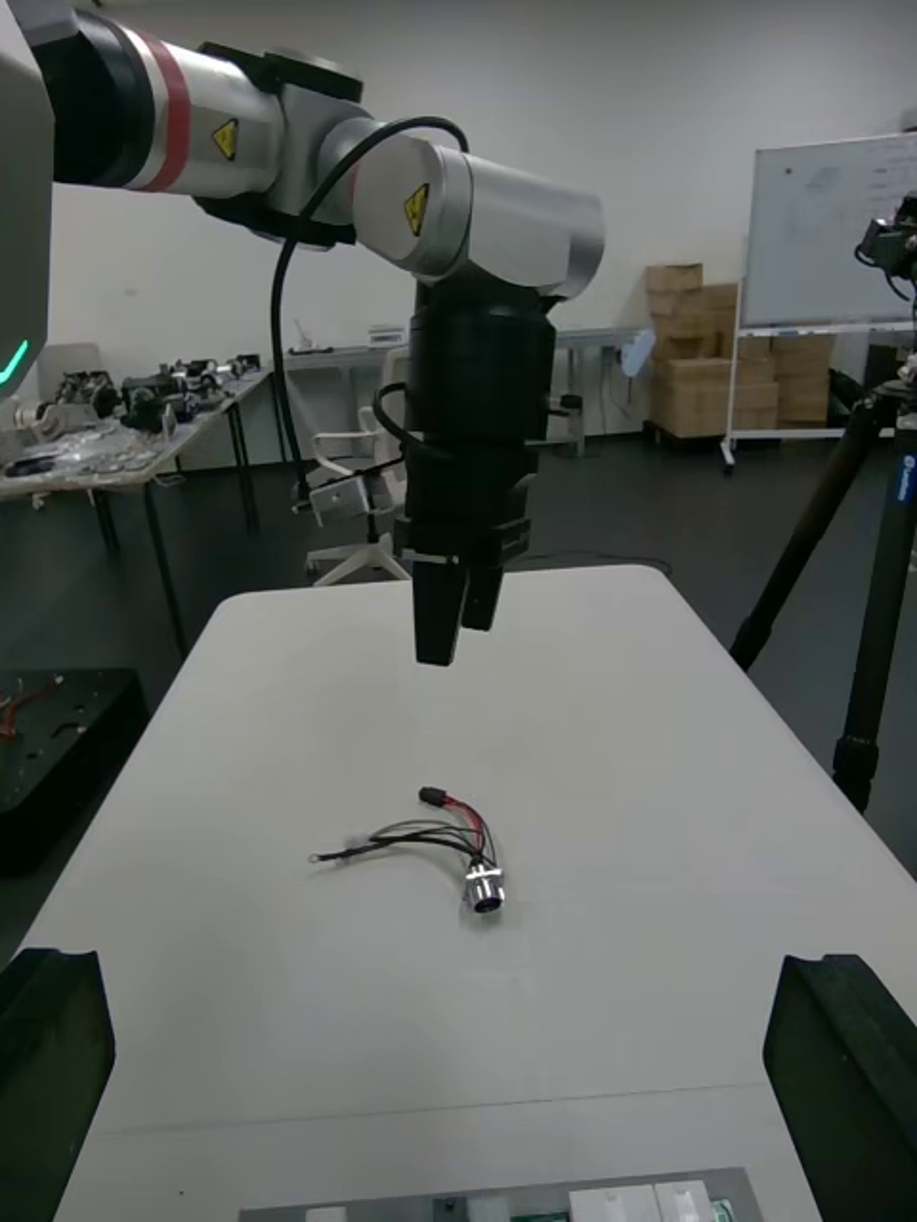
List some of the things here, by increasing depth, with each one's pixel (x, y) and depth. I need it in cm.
1. metal connector with wires: [467, 833], 68.6 cm
2. black tripod: [891, 405], 98.2 cm
3. whiteboard: [812, 205], 413.7 cm
4. brown cardboard box: [667, 279], 451.9 cm
5. brown cardboard box: [717, 298], 453.8 cm
6. brown cardboard box: [692, 371], 454.4 cm
7. brown cardboard box: [751, 348], 455.6 cm
8. brown cardboard box: [667, 304], 456.8 cm
9. brown cardboard box: [694, 409], 463.7 cm
10. brown cardboard box: [814, 346], 466.0 cm
11. brown cardboard box: [807, 363], 469.8 cm
12. brown cardboard box: [810, 386], 475.3 cm
13. brown cardboard box: [805, 411], 481.0 cm

